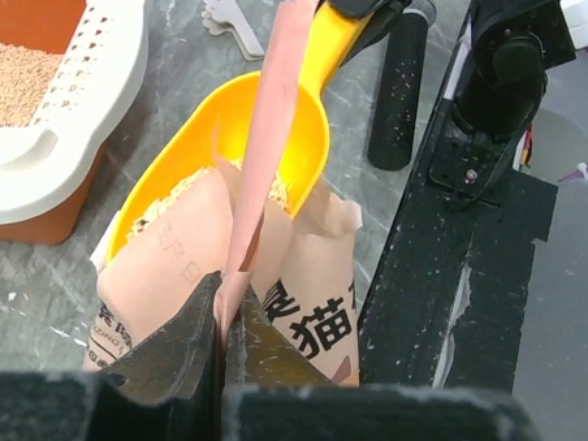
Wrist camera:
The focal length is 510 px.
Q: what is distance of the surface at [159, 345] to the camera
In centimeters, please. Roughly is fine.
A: 9 centimeters
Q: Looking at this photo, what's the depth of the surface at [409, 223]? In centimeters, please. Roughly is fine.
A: 45 centimeters
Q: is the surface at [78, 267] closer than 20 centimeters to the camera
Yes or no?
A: no
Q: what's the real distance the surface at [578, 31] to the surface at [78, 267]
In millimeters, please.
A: 419 millimeters
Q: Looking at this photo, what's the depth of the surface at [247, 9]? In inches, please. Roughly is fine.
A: 24 inches
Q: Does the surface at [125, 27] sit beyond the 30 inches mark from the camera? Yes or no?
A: no
